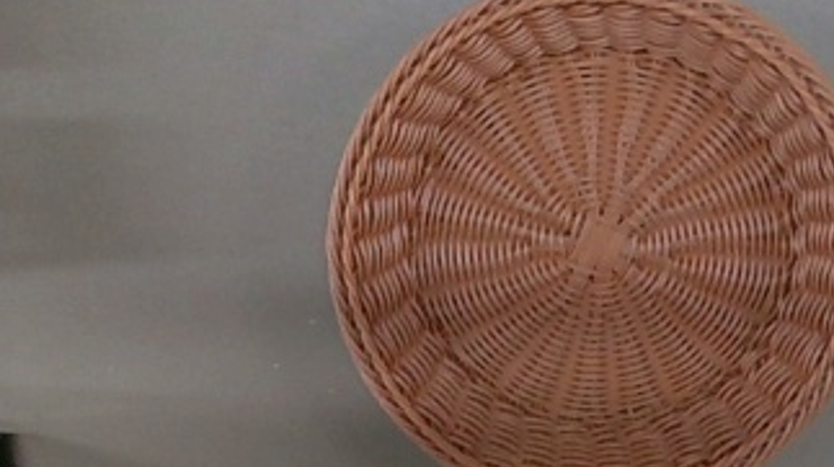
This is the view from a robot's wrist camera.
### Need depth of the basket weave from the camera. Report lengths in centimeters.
57.5

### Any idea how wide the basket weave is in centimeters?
28.9

